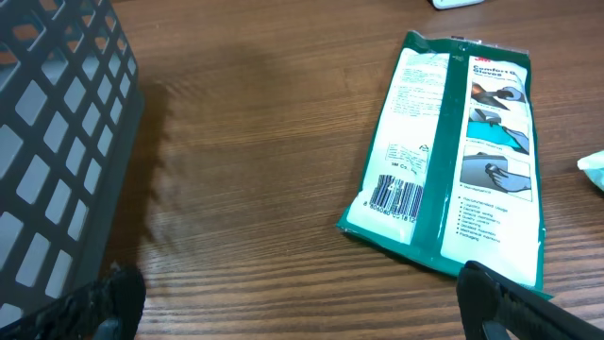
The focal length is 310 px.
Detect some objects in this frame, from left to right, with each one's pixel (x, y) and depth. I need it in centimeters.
- gray plastic basket: [72, 103], 20.7 cm
- green glove packet: [450, 178], 24.0 cm

